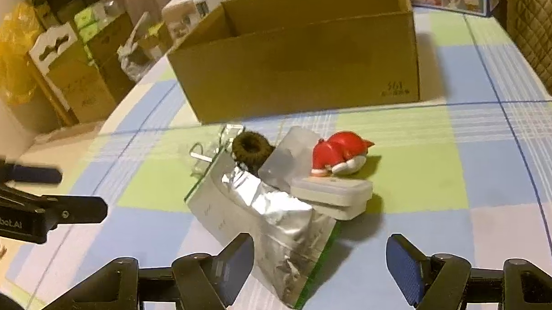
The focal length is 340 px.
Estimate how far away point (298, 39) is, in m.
0.40
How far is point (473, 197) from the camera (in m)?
0.31
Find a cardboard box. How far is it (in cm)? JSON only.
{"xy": [334, 43], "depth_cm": 39.5}
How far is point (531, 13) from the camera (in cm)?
63.8
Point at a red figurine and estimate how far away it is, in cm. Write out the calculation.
Location: (342, 153)
Edges: (312, 155), (367, 151)
Size in the image = √((367 − 312)² + (155 − 151)²) = 55 px
True size ≈ 5.9 cm
Depth = focal length × true size / size in the image = 340 × 5.9 / 55 = 36.5 cm
